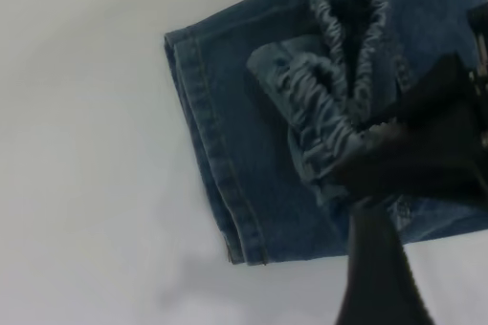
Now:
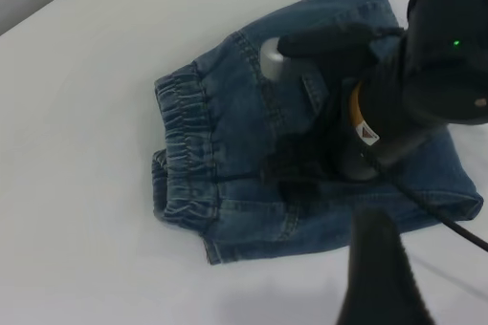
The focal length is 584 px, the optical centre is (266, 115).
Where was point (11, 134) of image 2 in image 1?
out of view
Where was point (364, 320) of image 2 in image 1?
on the gripper
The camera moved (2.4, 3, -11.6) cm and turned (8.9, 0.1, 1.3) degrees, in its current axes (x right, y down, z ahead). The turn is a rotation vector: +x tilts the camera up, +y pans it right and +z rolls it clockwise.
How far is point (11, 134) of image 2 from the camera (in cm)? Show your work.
Match in image 1: out of view, so can't triangulate
Estimated depth ≈ 52.5 cm
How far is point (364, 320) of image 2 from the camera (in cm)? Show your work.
Match in image 1: it moves with the camera, so can't triangulate
Estimated depth ≈ 8.5 cm
